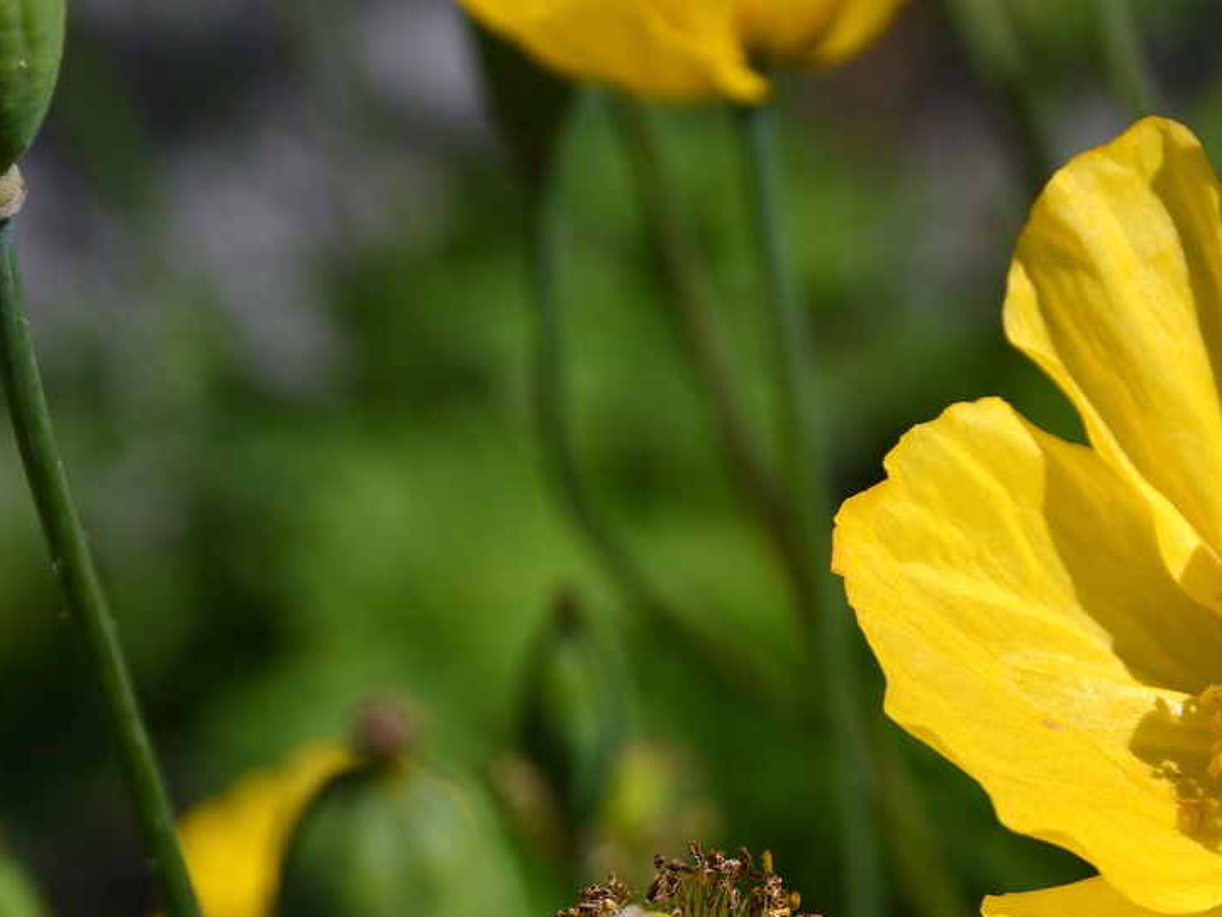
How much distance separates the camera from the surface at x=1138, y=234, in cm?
20.6

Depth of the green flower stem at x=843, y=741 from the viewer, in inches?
9.8

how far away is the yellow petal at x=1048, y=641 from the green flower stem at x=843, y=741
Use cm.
4.2

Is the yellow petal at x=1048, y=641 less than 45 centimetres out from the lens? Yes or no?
yes

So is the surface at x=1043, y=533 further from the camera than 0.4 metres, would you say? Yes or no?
no

